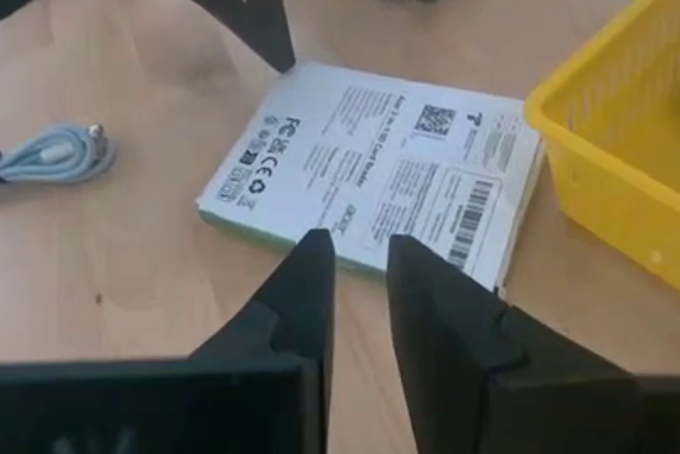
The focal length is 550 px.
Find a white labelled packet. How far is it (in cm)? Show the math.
Location: (372, 168)
Edges: (232, 147), (530, 201)
Size in the image = sqrt((530 - 232)^2 + (201 - 147)^2) = 303 px
True size ≈ 12.0 cm
Distance = focal length * true size / size in the image = 550 * 12.0 / 303 = 21.8 cm
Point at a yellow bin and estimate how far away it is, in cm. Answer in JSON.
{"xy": [628, 193], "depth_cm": 14.3}
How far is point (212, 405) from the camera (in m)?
0.04
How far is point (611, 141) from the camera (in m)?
0.20
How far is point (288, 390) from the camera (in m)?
0.04
